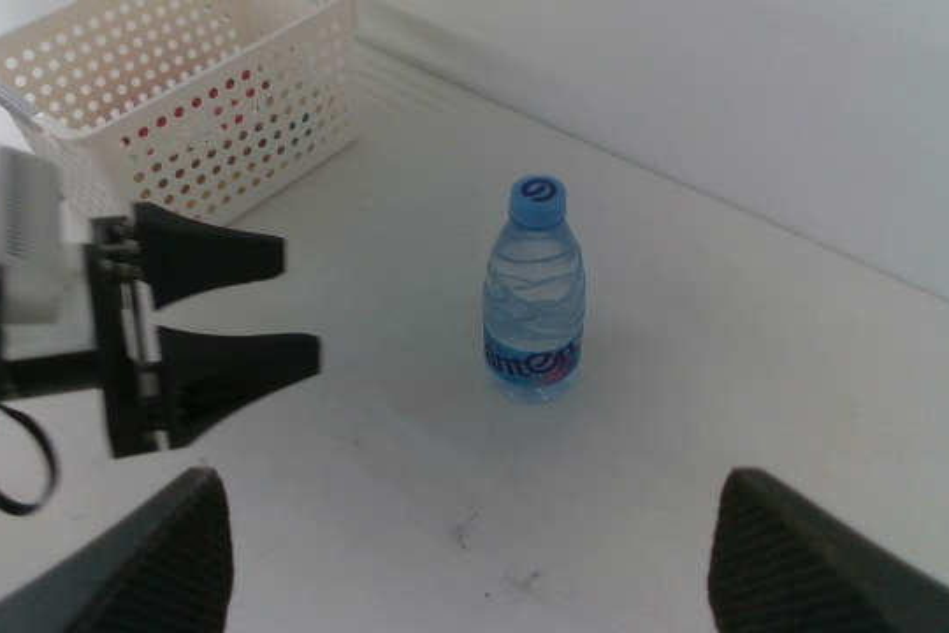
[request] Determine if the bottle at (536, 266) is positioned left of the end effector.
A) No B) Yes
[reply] A)
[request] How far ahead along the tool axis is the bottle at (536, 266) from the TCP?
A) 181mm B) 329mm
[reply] B)
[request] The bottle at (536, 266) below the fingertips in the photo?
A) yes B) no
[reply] B)
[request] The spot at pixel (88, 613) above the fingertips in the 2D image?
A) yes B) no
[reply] B)
